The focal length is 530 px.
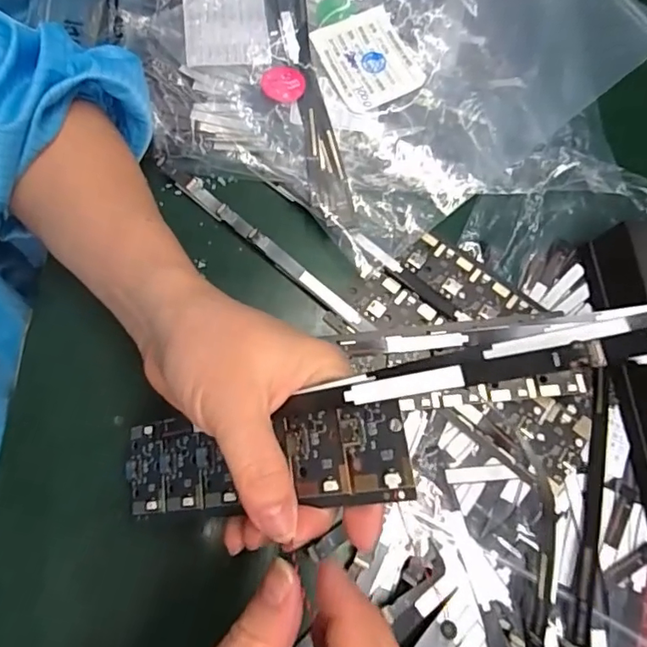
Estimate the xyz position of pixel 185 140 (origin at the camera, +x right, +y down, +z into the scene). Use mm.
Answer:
(-77, -102, 279)

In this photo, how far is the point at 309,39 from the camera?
29.6cm

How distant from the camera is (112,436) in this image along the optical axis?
24.7 centimetres

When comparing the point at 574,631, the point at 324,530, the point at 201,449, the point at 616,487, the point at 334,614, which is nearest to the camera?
the point at 334,614

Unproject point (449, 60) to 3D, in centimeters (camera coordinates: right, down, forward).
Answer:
(7.3, -15.3, 30.1)

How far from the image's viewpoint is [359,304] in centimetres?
27.7

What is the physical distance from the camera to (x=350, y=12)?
0.303 m

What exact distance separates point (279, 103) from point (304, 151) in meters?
0.031

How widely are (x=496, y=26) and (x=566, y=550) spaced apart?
284mm

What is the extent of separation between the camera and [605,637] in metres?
0.248

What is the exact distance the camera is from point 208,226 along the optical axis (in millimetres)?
283

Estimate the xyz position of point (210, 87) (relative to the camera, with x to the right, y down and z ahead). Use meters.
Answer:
(-0.065, -0.136, 0.287)

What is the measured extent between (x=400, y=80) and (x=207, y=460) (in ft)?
0.757

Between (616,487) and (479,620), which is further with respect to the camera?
(616,487)

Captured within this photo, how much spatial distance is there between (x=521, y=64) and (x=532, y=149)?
0.191ft

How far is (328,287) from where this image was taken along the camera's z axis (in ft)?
0.908

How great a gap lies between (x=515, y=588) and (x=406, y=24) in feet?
0.971

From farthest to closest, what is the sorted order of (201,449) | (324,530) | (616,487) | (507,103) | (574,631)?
(507,103) → (616,487) → (574,631) → (201,449) → (324,530)

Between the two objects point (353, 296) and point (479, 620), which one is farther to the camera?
point (353, 296)

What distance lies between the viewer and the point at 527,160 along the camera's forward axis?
0.962 feet

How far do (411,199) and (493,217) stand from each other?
0.165 ft

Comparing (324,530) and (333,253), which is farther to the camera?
(333,253)

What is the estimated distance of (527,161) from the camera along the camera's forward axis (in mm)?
293
